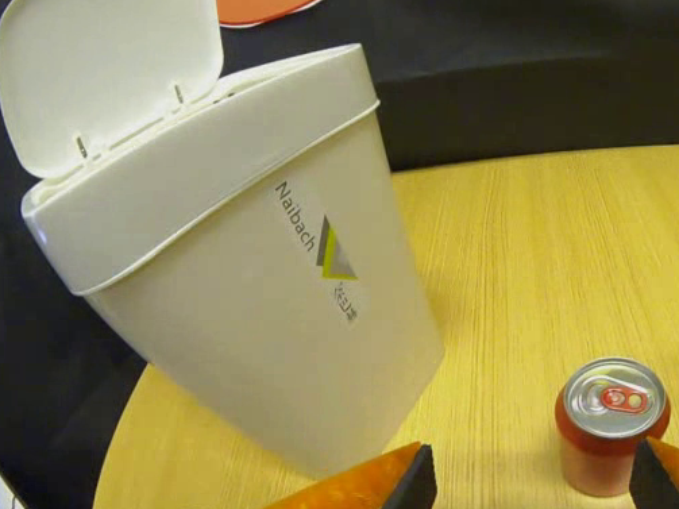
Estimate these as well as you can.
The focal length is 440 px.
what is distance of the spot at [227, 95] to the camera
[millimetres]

315

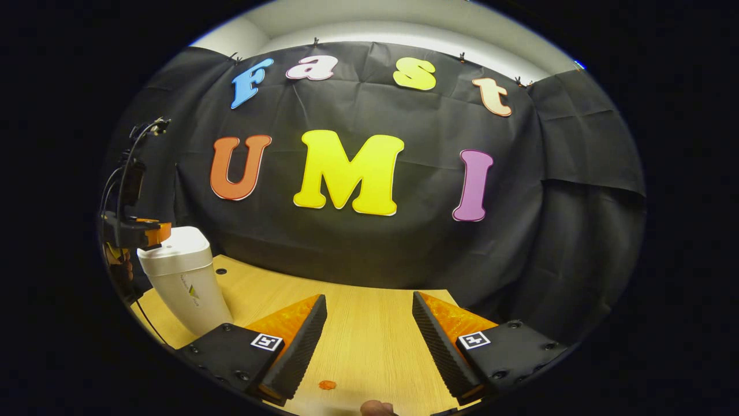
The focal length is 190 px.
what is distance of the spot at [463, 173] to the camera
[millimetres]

585

